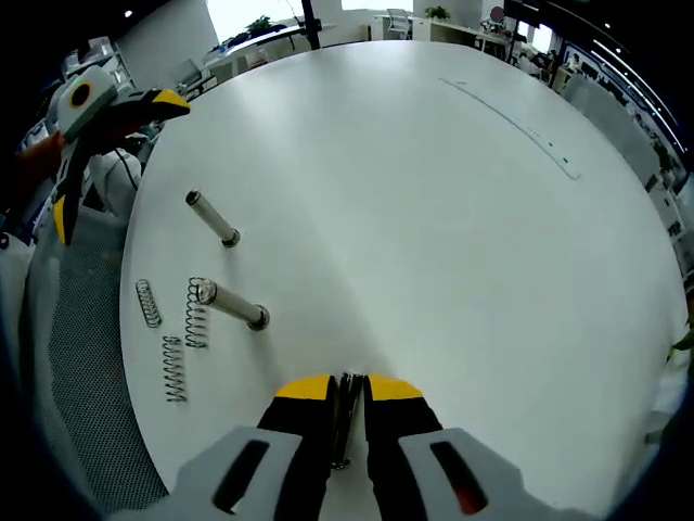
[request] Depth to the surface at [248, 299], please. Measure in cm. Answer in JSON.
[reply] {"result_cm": 15.0}
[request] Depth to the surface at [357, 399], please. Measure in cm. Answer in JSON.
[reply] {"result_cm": 11.4}
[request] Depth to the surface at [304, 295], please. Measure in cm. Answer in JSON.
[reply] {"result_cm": 14.8}
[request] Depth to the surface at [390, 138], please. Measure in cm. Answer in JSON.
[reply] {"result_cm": 20.7}
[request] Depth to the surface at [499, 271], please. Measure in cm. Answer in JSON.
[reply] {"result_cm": 14.1}
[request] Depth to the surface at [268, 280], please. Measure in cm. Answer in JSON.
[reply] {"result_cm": 15.4}
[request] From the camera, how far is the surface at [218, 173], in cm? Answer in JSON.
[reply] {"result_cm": 21.4}
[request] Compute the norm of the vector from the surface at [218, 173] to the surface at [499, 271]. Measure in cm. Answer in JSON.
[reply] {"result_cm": 29.1}
